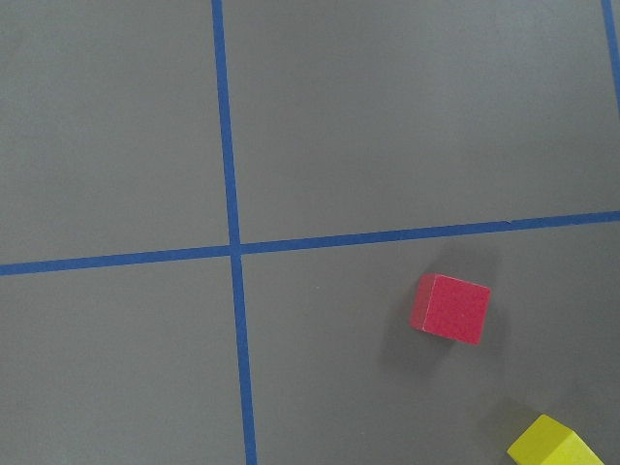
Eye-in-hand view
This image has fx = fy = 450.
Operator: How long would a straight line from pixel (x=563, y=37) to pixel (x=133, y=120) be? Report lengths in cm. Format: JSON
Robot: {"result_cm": 44.0}
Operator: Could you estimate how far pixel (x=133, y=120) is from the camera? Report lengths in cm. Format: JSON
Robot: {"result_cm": 43.2}
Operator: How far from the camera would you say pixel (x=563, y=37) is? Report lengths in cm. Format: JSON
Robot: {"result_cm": 45.8}
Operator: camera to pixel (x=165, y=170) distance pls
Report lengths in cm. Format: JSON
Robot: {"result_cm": 42.9}
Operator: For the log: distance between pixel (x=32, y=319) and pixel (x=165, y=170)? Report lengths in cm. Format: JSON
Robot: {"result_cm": 18.3}
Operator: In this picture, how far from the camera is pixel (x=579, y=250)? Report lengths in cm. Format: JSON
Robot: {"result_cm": 44.1}
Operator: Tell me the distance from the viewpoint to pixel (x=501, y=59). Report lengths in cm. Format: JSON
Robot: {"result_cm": 45.3}
